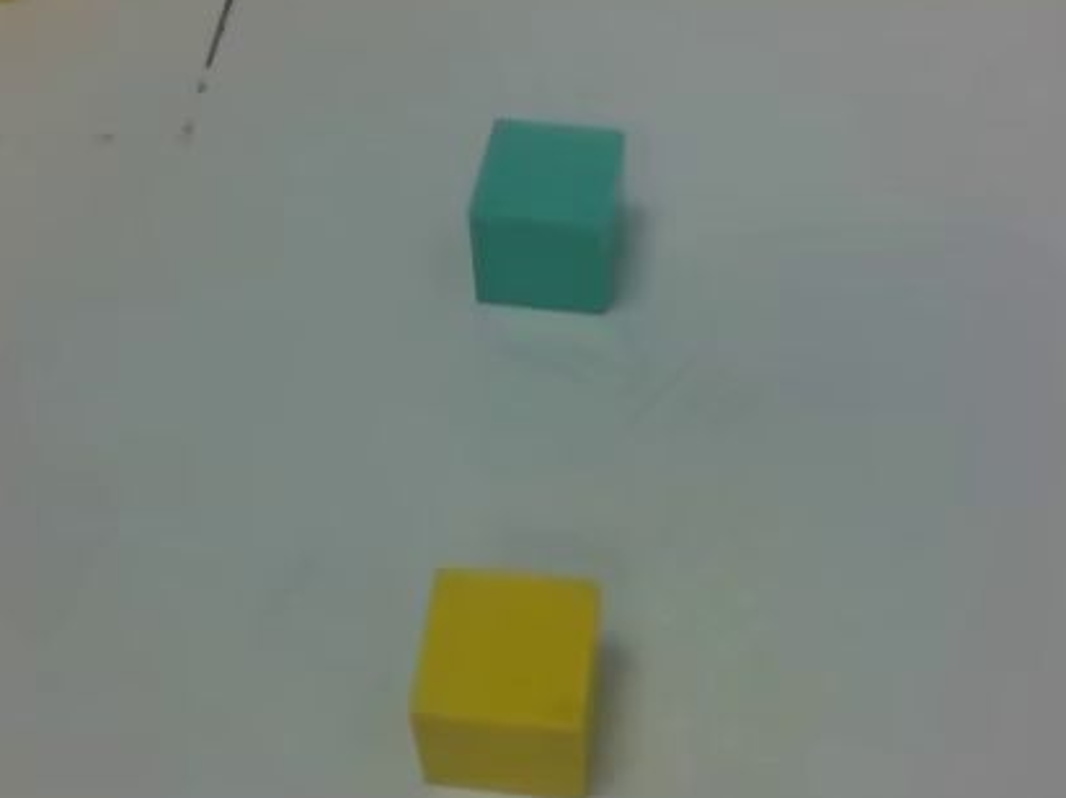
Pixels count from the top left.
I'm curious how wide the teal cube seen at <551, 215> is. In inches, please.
That'd be about 1.6 inches.

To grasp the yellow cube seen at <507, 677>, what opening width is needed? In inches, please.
That'd be about 1.5 inches.

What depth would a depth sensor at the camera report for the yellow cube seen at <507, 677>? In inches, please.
I'd estimate 12.6 inches.

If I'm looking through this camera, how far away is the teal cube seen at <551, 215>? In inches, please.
Approximately 16.0 inches.

